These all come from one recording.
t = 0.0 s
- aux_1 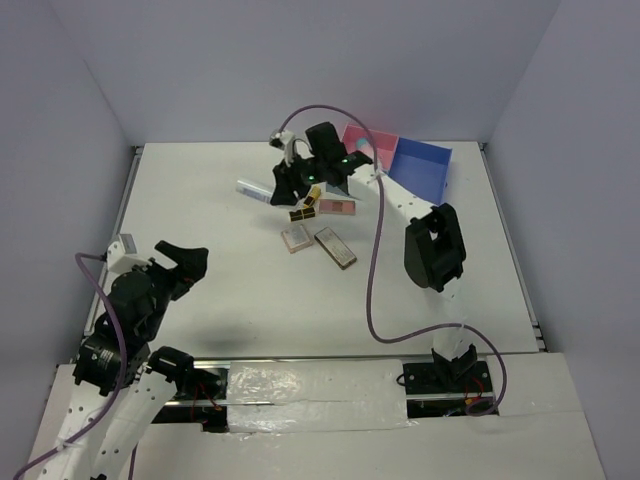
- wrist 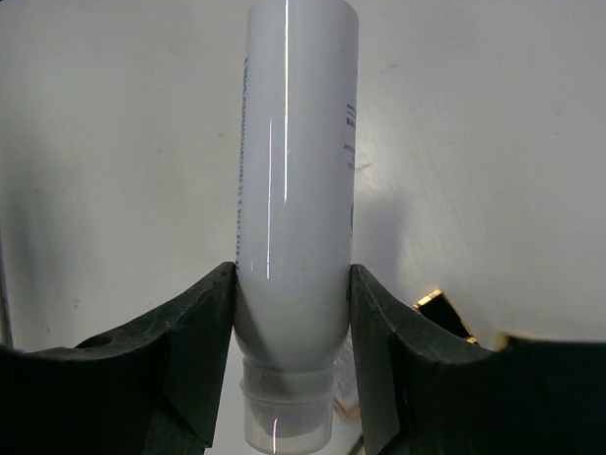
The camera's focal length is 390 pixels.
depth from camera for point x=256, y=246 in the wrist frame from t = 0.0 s approximately 13.2cm
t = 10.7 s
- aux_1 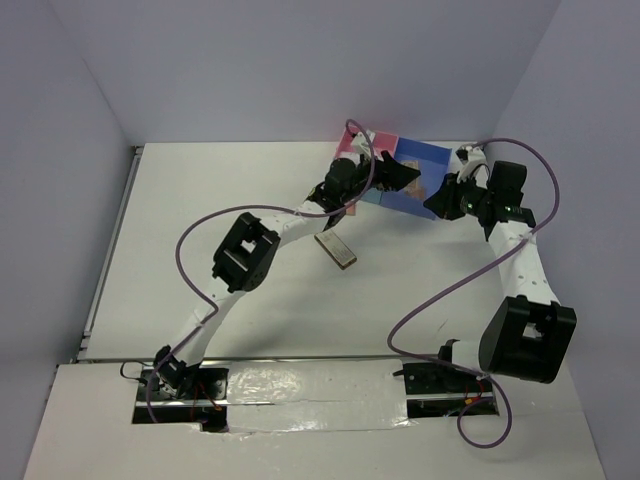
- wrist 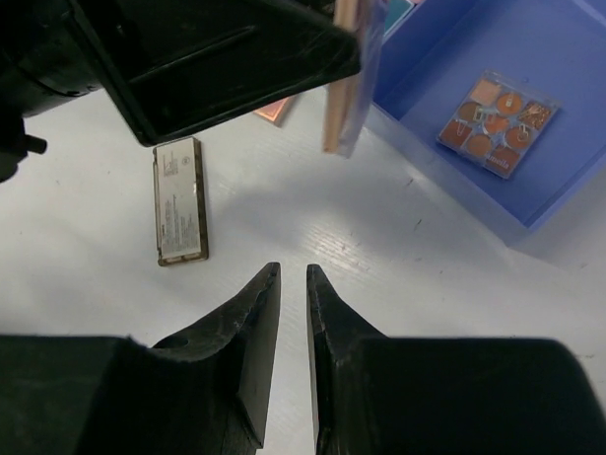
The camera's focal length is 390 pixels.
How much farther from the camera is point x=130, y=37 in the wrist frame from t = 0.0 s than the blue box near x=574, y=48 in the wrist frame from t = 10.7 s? 9.7cm
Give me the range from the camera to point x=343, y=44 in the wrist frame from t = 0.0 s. approximately 13.5cm
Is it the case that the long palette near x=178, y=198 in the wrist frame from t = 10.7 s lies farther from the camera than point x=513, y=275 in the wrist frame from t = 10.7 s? yes
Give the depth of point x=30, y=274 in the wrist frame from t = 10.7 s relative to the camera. approximately 45.2cm
